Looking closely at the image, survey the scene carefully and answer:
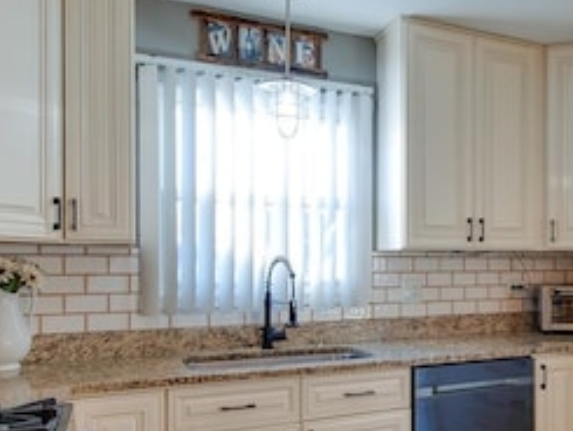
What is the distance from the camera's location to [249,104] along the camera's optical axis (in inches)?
123

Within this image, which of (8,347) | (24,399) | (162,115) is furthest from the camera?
(162,115)

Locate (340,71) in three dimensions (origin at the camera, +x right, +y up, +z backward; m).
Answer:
(0.29, 0.69, -3.29)

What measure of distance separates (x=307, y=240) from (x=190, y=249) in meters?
0.53

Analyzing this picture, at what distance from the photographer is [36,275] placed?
8.28ft

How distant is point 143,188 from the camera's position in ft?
9.69

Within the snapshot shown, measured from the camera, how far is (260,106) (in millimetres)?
3118

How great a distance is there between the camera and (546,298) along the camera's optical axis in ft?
10.5

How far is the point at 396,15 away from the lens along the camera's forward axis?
304 centimetres

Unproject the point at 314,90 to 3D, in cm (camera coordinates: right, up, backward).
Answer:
(16, 58, -322)

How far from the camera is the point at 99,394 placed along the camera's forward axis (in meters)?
2.27

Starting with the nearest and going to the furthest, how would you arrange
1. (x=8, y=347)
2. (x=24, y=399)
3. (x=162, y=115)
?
(x=24, y=399) < (x=8, y=347) < (x=162, y=115)

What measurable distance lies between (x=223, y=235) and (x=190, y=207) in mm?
182

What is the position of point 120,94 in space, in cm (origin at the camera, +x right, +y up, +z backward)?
(-58, 43, -266)

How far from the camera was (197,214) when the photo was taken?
9.90 ft

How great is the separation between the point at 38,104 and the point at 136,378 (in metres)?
0.98

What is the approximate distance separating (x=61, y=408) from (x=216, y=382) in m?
0.61

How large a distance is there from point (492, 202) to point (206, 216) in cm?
134

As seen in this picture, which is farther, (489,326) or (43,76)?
(489,326)

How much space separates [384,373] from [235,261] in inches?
34.3

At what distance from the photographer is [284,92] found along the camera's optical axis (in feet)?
8.93

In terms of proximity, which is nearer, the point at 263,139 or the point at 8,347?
the point at 8,347
